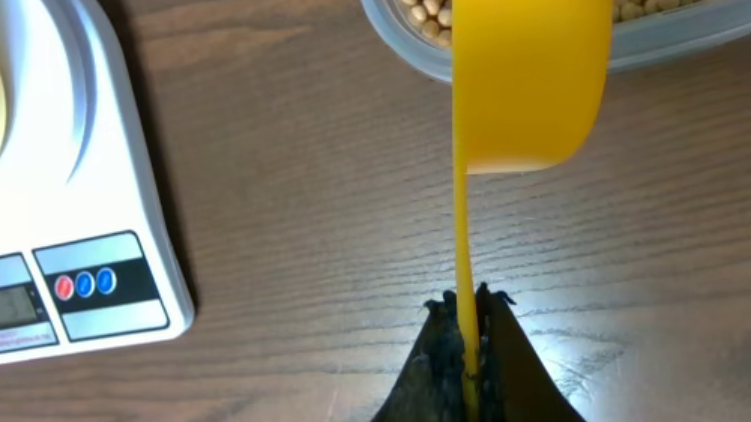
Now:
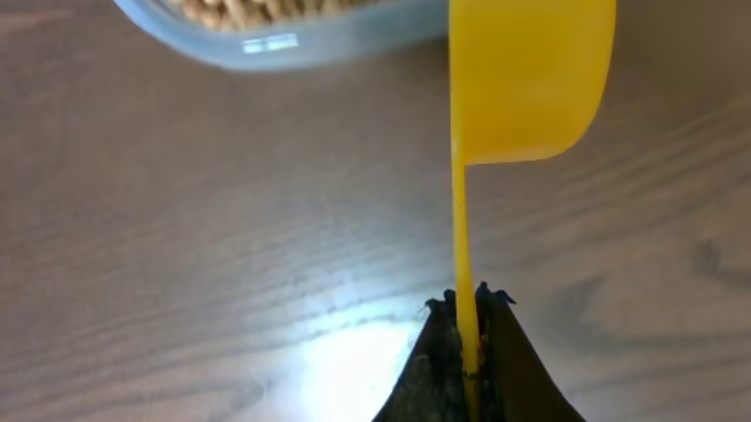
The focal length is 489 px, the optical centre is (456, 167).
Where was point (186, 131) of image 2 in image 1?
[394, 136]
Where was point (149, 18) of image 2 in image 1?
[400, 40]
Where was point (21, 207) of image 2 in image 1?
[259, 192]
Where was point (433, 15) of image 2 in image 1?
[668, 41]
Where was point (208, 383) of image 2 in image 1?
[391, 366]
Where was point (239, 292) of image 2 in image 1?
[426, 287]
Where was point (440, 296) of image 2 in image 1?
[619, 319]
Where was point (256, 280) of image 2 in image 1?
[441, 278]
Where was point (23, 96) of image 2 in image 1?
[268, 99]
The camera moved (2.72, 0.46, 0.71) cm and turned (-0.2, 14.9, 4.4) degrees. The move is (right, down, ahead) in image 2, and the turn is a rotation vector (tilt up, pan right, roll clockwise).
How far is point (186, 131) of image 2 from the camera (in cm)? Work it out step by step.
Match in image 1: (394, 136)
Lens distortion: small
Corrected for the turn = (394, 136) rotated by (0.2, -14.9, -4.4) degrees = (255, 142)
Parallax in x = 255 − 186 = 69 px
Pixels from centre = 255 − 456 = -201 px
Depth = (focal length × move right − pixels from centre × move ahead) / parallax = (489 × 2.72 − (-201) × 0.71) / 69 = (1330.08 − (-142.71)) / 69 = 1472.79 / 69 = 21.3 cm
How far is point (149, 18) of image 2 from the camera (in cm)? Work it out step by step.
Match in image 1: (400, 40)
Lens distortion: small
Corrected for the turn = (400, 40) rotated by (0.2, -14.9, -4.4) degrees = (253, 39)
Parallax in x = 253 − 149 = 104 px
Pixels from centre = 253 − 456 = -203 px
Depth = (focal length × move right − pixels from centre × move ahead) / parallax = (489 × 2.72 − (-203) × 0.71) / 104 = (1330.08 − (-144.13)) / 104 = 1474.21 / 104 = 14.2 cm
